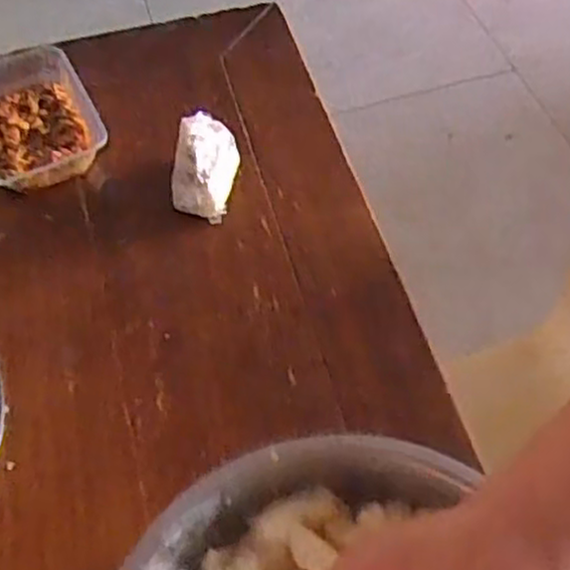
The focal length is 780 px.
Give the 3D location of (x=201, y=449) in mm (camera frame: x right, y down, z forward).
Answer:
(-58, 114, 544)

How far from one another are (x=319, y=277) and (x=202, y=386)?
0.131m

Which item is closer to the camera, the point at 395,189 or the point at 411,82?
the point at 395,189

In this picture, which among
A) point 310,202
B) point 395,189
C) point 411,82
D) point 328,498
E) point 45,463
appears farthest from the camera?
point 411,82

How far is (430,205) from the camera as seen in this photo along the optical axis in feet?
5.458

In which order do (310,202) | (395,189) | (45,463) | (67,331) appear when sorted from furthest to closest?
(395,189) → (310,202) → (67,331) → (45,463)

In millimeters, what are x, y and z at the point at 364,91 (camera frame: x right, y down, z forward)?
(186, -453, 1807)

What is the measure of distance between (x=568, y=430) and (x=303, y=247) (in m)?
0.333

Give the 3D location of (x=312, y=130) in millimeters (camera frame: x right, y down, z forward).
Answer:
(26, -145, 730)

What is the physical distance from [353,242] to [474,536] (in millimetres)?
343

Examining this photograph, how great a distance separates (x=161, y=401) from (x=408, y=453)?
19.7cm

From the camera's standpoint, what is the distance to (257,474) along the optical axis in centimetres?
45.7

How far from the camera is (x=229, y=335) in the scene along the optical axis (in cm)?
59.4

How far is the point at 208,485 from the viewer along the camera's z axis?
1.454 ft

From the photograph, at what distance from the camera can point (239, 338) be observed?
592mm

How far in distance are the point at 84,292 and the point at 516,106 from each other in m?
1.396

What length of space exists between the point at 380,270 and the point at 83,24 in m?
1.638

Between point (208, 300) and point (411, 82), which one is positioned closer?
point (208, 300)

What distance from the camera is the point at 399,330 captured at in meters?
0.591

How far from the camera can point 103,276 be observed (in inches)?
24.24

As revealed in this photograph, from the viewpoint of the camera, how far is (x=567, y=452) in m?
0.341

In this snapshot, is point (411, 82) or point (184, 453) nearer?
point (184, 453)

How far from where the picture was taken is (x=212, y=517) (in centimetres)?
45.2
